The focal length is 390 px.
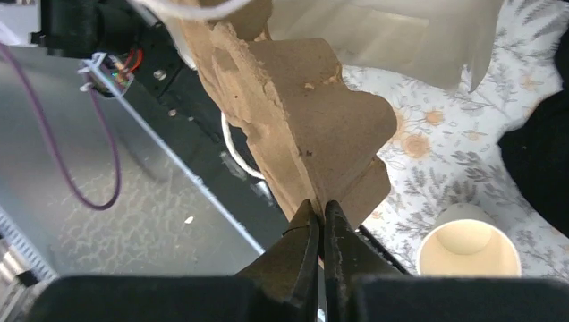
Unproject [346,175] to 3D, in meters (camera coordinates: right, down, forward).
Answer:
(0.022, 0.005, 0.133)

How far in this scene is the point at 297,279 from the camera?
0.074 metres

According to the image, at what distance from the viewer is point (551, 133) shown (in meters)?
0.350

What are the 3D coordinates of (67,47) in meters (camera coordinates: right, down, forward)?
(-0.238, -0.125, 0.450)

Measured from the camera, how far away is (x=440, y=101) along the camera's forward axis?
418mm

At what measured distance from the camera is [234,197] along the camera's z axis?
539 millimetres

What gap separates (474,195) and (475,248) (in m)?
0.090

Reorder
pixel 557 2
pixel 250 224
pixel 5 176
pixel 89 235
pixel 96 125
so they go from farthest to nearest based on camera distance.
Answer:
pixel 5 176 → pixel 89 235 → pixel 96 125 → pixel 250 224 → pixel 557 2

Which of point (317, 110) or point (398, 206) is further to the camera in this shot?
point (398, 206)

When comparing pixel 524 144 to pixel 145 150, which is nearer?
pixel 524 144

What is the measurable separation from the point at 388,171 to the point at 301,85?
0.335m

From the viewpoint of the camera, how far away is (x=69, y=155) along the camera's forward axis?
2.142ft

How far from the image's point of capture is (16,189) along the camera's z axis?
71.6cm

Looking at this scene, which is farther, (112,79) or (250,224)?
(112,79)

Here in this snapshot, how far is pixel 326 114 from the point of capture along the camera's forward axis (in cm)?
13.2

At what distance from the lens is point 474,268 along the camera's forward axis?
0.355 meters

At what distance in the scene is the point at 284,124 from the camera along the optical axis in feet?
0.392

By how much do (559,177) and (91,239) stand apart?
669 mm

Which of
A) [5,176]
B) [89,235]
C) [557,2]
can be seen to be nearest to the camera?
[557,2]

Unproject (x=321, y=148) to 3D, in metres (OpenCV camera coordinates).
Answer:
(0.012, -0.004, 0.122)

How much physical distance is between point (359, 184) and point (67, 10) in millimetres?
425

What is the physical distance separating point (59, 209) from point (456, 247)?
24.75 inches

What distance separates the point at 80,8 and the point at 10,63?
0.316 meters
